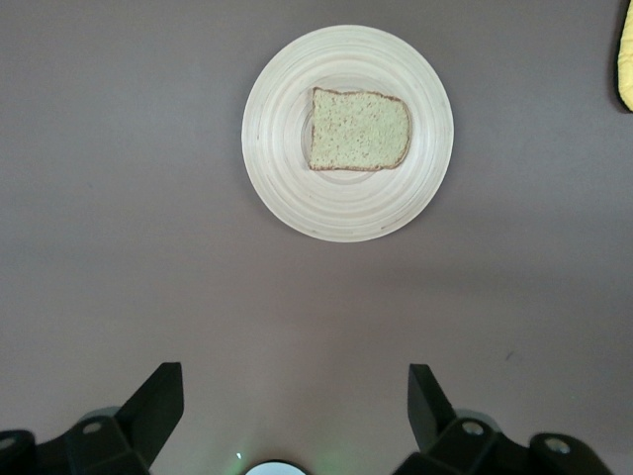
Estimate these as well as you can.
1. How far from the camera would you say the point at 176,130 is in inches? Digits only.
23.3
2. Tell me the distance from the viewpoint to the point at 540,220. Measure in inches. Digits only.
23.5
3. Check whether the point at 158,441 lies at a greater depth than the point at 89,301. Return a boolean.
false
